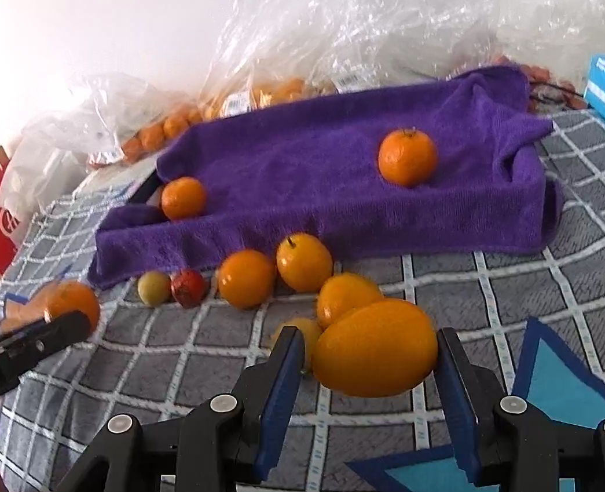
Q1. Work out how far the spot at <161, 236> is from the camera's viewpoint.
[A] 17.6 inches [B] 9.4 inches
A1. B

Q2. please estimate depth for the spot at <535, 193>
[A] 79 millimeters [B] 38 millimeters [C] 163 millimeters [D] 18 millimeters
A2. C

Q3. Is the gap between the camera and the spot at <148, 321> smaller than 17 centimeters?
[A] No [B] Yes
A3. A

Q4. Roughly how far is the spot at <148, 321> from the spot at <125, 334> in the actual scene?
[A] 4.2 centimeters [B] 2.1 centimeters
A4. B

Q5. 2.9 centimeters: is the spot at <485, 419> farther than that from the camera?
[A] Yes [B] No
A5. A

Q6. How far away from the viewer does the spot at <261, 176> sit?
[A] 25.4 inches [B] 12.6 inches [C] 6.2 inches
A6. B

